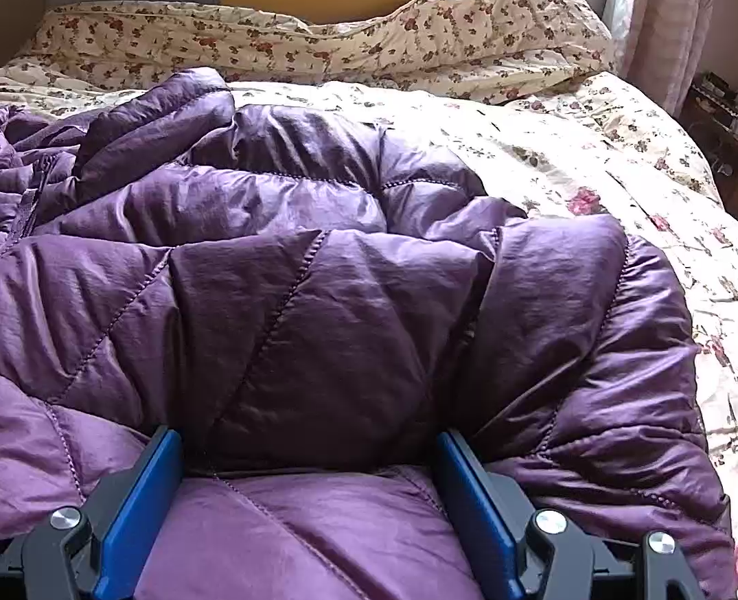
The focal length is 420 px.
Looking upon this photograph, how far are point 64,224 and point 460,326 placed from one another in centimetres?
14.8

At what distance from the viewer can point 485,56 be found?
28.68 inches

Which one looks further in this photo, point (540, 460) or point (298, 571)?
point (540, 460)

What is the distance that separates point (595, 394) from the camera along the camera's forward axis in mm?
101

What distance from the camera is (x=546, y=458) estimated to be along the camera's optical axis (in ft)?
0.322

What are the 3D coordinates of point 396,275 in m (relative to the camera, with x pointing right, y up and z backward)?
(0.007, 0.007, -0.114)

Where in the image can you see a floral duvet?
(731, 313)

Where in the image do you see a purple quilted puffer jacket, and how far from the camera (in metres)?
(237, 298), 0.111 metres

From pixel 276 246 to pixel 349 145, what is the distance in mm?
72

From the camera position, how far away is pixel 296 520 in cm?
8.2

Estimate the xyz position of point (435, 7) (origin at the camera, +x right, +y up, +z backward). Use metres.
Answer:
(0.147, 0.545, -0.649)

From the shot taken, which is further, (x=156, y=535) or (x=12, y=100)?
(x=12, y=100)

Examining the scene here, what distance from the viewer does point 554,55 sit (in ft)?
2.329

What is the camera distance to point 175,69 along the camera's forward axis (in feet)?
2.032

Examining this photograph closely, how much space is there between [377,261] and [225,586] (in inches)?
3.45

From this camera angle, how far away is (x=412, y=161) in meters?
0.168

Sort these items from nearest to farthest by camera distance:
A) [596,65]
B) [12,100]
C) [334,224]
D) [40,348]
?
[40,348] → [334,224] → [12,100] → [596,65]

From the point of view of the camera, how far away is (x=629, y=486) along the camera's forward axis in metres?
0.083

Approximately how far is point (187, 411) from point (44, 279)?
0.064 m
